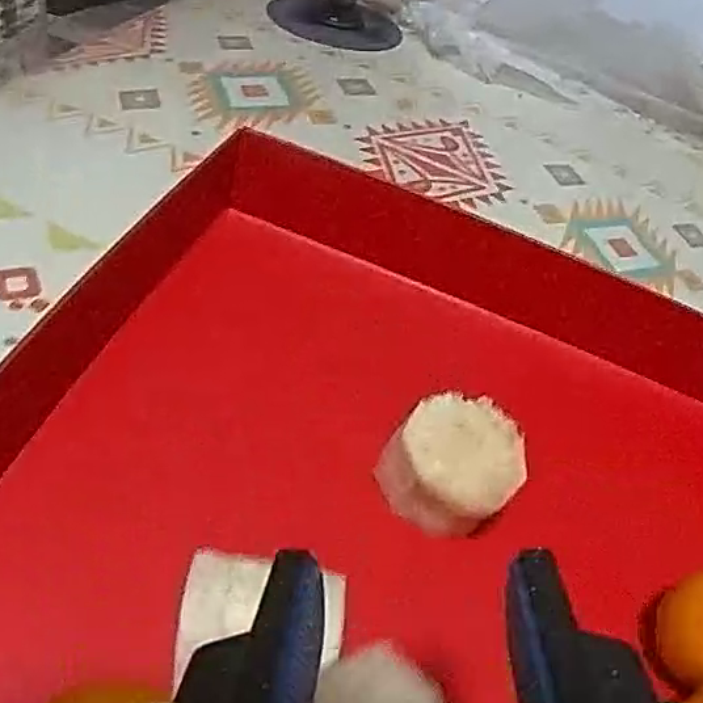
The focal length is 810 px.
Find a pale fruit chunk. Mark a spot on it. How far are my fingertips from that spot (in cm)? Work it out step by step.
Where the fingertips would meet: at (414, 573), depth ≈ 13.1 cm
Pale fruit chunk: at (455, 459), depth ≈ 19.8 cm
Ahead = object depth - fingertip depth = 19.8 - 13.1 = 6.7 cm
Right of the fingertips ≈ 1.0 cm
Down from the fingertips ≈ -1.1 cm
Total distance = √(ahead² + right² + down²) = √(6.7² + 1.0² + (-1.1)²) = 6.9 cm
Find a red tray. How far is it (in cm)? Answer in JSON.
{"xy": [214, 388], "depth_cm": 22.0}
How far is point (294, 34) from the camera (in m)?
0.420
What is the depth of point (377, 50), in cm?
43.4
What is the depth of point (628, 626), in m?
0.203
